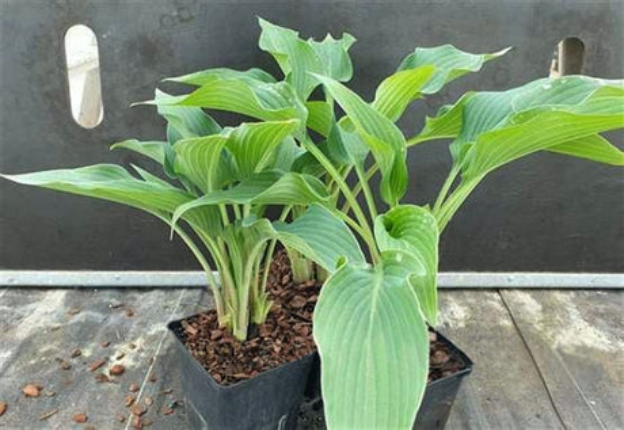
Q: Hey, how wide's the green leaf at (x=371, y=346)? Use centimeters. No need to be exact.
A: 7 cm
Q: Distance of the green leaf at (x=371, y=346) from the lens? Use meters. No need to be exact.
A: 0.51 m
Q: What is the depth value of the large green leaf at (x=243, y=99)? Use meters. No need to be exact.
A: 0.57 m
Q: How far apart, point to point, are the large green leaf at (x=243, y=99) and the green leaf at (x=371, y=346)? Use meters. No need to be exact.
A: 0.19 m
